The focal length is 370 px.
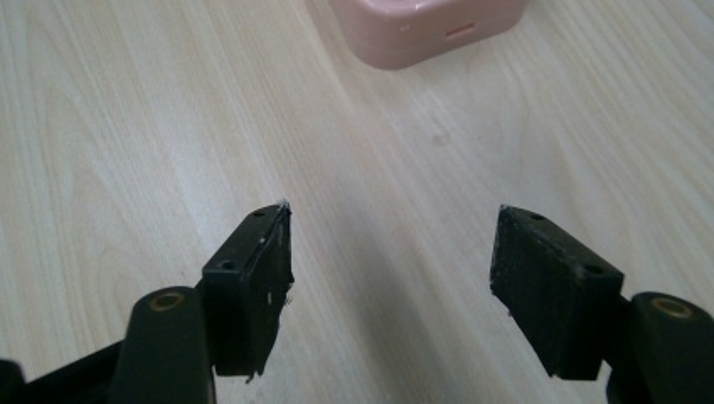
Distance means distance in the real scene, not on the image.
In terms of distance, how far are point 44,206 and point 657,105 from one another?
0.269 m

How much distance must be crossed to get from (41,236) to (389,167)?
148 mm

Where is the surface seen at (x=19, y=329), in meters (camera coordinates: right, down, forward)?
(-0.133, 0.050, 0.144)

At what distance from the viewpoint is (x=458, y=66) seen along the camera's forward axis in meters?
0.165

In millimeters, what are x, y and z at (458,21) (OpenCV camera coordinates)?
(42, -73, 148)

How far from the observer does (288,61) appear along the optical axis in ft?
0.543

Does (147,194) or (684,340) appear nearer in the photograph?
(684,340)

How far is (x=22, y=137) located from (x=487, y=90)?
207 millimetres

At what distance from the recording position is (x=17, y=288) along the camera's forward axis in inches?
5.78

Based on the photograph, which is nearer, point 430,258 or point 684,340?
point 684,340

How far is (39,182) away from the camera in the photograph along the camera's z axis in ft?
0.512

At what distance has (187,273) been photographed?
147mm

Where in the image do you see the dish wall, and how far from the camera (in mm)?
[421, 32], 146 mm

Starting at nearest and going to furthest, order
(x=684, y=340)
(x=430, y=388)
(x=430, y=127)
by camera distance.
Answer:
(x=684, y=340), (x=430, y=388), (x=430, y=127)

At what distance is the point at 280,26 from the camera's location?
170mm

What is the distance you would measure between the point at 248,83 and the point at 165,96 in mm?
38

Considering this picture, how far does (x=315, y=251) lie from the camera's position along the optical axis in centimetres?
14.8

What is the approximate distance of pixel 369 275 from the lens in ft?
0.481
